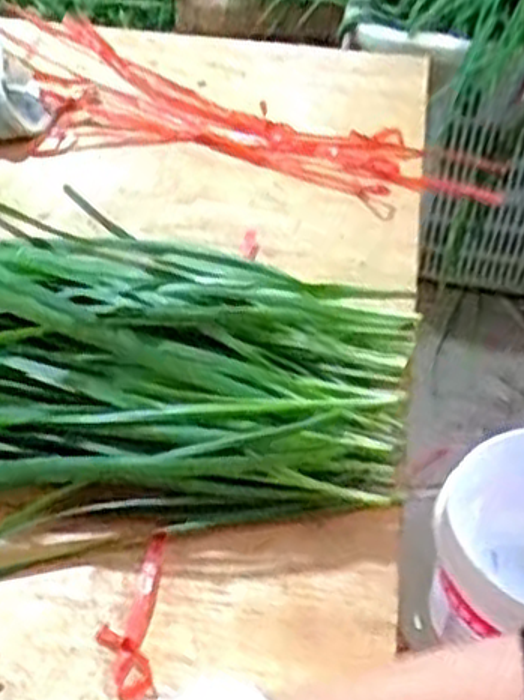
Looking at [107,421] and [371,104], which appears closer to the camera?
[107,421]

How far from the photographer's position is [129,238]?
646 mm

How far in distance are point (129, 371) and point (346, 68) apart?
415mm

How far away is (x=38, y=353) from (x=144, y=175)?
232 mm

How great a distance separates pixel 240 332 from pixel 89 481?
0.11 metres

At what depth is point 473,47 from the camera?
123.1 centimetres

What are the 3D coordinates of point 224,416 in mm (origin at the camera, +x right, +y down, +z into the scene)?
(-18, 32, 482)

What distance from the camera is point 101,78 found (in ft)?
2.61

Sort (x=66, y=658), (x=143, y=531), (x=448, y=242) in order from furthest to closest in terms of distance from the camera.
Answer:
(x=448, y=242)
(x=143, y=531)
(x=66, y=658)

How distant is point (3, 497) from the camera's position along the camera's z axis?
0.48 metres

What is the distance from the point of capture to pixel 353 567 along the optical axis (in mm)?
475

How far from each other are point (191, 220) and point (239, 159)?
0.261 ft

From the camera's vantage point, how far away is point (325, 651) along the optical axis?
0.44 metres

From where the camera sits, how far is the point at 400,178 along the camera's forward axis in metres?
0.71

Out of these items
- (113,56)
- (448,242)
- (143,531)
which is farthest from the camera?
(448,242)

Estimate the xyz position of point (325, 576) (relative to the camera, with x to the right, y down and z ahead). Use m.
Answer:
(0.029, 0.105, 0.469)

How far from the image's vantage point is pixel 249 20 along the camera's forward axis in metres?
1.69

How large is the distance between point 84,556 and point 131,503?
0.03 meters

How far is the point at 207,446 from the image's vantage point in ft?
1.57

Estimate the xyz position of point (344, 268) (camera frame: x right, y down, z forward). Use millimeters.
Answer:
(51, -50, 647)

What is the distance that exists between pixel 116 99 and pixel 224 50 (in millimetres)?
105

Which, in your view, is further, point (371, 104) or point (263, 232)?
point (371, 104)
